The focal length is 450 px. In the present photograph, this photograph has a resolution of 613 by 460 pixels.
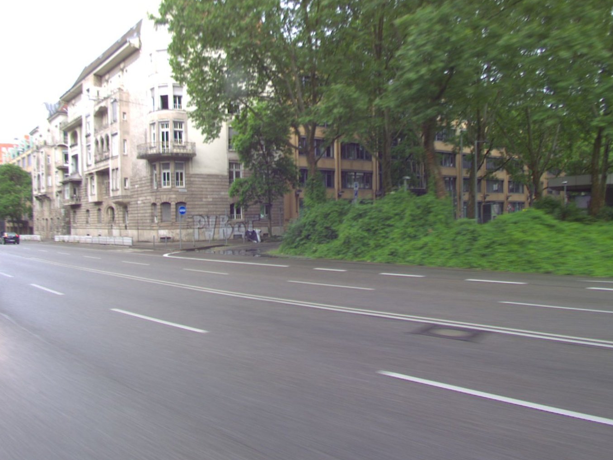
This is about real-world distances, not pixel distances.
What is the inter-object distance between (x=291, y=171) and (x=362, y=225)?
65.8 ft

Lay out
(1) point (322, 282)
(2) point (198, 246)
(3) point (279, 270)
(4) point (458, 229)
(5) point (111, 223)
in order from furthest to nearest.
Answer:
(5) point (111, 223) > (2) point (198, 246) > (4) point (458, 229) > (3) point (279, 270) > (1) point (322, 282)

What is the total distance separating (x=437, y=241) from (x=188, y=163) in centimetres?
2654

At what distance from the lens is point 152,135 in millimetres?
40049

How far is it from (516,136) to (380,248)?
30584 mm

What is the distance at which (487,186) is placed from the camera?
69008 millimetres

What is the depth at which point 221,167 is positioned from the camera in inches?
1648

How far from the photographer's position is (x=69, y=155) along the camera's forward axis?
58.0m

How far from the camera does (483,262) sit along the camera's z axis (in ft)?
59.1

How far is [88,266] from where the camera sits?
20.5 meters

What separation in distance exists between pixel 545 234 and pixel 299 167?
3254cm

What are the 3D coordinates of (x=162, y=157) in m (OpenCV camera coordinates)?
(-12.42, -6.11, 37.91)

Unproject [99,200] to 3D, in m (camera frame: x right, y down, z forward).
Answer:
(-23.42, -3.20, 49.01)

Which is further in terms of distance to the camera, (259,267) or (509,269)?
(259,267)

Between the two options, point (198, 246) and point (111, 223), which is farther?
point (111, 223)

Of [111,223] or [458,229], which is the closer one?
[458,229]

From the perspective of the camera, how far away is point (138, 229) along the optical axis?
4211 centimetres

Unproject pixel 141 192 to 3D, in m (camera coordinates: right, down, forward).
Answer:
(-15.61, -3.46, 41.42)

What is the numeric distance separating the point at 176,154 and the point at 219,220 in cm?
706

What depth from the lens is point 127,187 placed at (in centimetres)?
4332

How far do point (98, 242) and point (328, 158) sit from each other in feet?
84.3

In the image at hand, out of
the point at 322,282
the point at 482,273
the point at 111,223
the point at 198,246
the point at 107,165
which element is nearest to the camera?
the point at 322,282

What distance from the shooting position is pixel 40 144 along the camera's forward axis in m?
70.9
